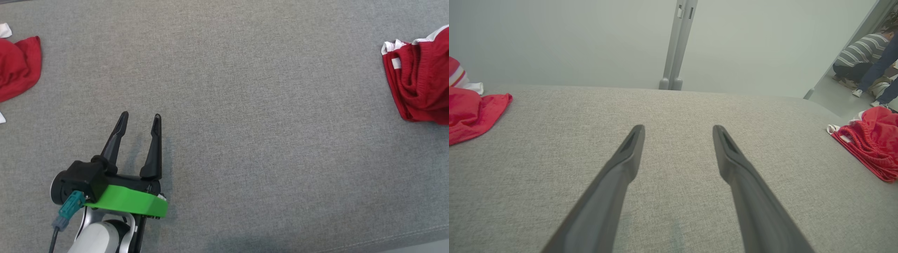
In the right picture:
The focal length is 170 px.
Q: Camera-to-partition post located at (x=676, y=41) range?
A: approx. 593mm
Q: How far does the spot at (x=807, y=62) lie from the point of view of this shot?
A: approx. 862mm
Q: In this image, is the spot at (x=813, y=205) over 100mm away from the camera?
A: yes
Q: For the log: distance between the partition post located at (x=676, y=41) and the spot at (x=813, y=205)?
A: approx. 568mm
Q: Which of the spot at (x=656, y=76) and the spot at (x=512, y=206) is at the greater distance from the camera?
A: the spot at (x=656, y=76)
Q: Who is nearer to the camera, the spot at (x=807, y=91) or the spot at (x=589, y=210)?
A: the spot at (x=589, y=210)
